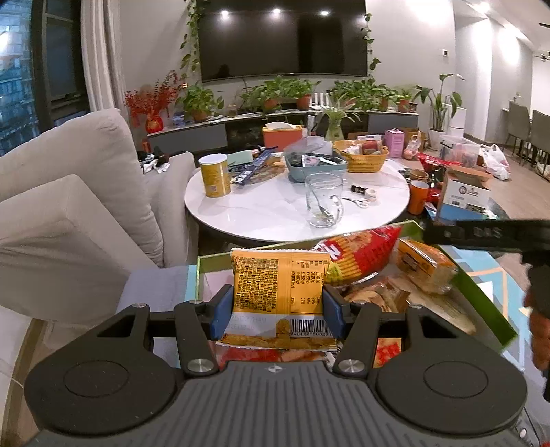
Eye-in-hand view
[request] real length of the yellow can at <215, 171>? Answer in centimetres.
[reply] about 13.1 cm
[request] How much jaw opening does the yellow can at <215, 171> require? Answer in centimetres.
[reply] about 7.8 cm
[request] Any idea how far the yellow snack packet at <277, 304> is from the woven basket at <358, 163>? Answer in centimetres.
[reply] about 78.3 cm
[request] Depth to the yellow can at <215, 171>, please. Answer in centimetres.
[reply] about 72.0 cm
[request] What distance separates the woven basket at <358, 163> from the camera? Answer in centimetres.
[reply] about 82.2 cm
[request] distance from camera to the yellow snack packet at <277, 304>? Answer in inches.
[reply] about 5.5 in
